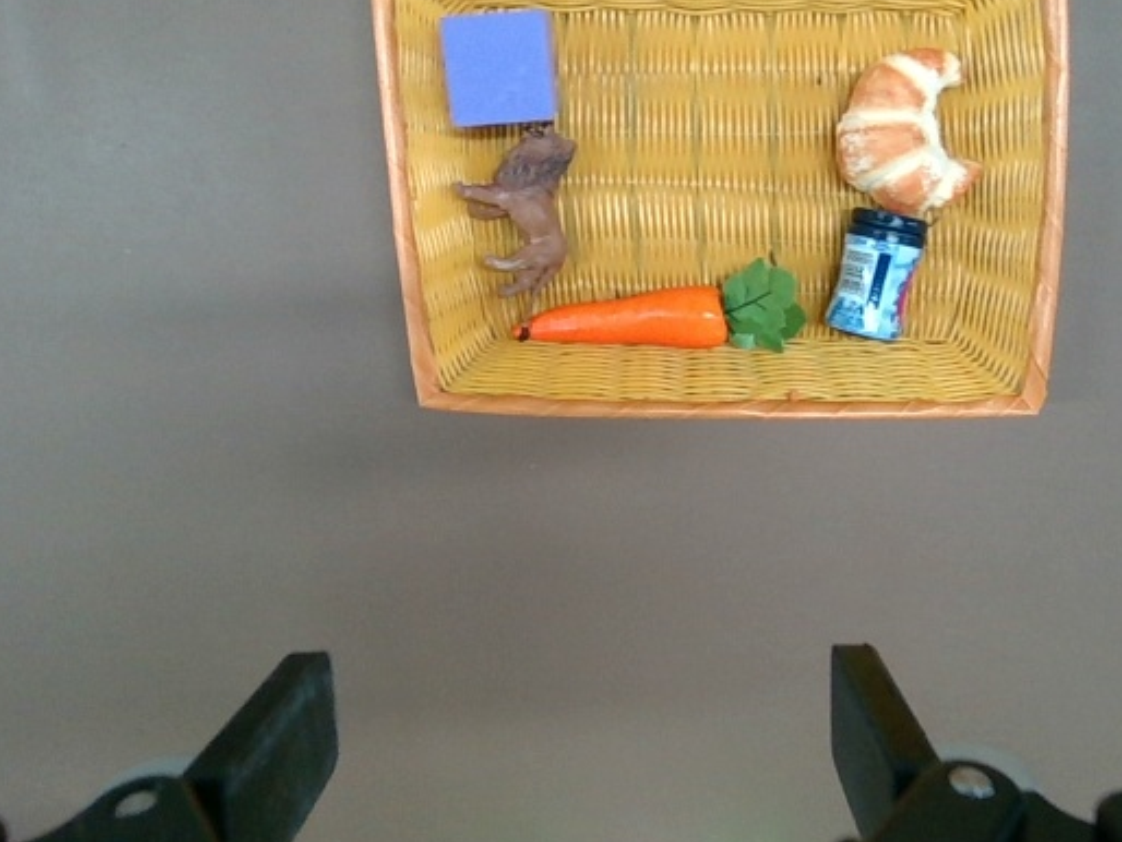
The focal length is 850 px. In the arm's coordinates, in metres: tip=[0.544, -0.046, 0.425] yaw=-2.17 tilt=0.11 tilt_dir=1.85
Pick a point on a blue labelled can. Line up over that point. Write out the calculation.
Blue labelled can: at (882, 249)
Going straight down, the gripper lands at: (662, 322)
Offset right in the image ~ 0.135 m
Offset up in the image ~ 0.046 m
Image right, in the arm's axes = (cos(yaw), sin(yaw)) = (cos(-2.17), sin(-2.17)) = (-0.564, -0.826)
Image up, in the arm's axes = (-sin(yaw), cos(yaw)) = (0.826, -0.564)
Move = offset right * image right + offset up * image up = 0.135 * (-0.564, -0.826) + 0.046 * (0.826, -0.564) = (-0.038, -0.137) m
Goal = tip + move = (0.544, -0.046) + (-0.038, -0.137) = (0.506, -0.183) m
Distance to move = sqrt((-0.038)**2 + (-0.137)**2) = 0.142 m
Lined up already (within 0.02 m)? 0.142 >= 0.02, so no
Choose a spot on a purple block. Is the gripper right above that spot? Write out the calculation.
Purple block: at (498, 55)
Going straight down, the gripper lands at: (662, 322)
Offset right in the image ~ -0.090 m
Offset up in the image ~ 0.162 m
Image right, in the arm's axes = (cos(yaw), sin(yaw)) = (cos(-2.17), sin(-2.17)) = (-0.564, -0.826)
Image up, in the arm's axes = (-sin(yaw), cos(yaw)) = (0.826, -0.564)
Move = offset right * image right + offset up * image up = -0.090 * (-0.564, -0.826) + 0.162 * (0.826, -0.564) = (0.185, -0.017) m
Goal = tip + move = (0.544, -0.046) + (0.185, -0.017) = (0.729, -0.063) m
Distance to move = sqrt(0.185**2 + (-0.017)**2) = 0.186 m
Lined up (within 0.02 m)? 0.186 >= 0.02, so no
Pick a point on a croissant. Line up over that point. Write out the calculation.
Croissant: at (891, 153)
Going straight down, the gripper lands at: (662, 322)
Offset right in the image ~ 0.138 m
Offset up in the image ~ 0.104 m
Image right, in the arm's axes = (cos(yaw), sin(yaw)) = (cos(-2.17), sin(-2.17)) = (-0.564, -0.826)
Image up, in the arm's axes = (-sin(yaw), cos(yaw)) = (0.826, -0.564)
Move = offset right * image right + offset up * image up = 0.138 * (-0.564, -0.826) + 0.104 * (0.826, -0.564) = (0.008, -0.173) m
Goal = tip + move = (0.544, -0.046) + (0.008, -0.173) = (0.552, -0.219) m
Distance to move = sqrt(0.008**2 + (-0.173)**2) = 0.173 m
Lined up already (within 0.02 m)? 0.173 >= 0.02, so no
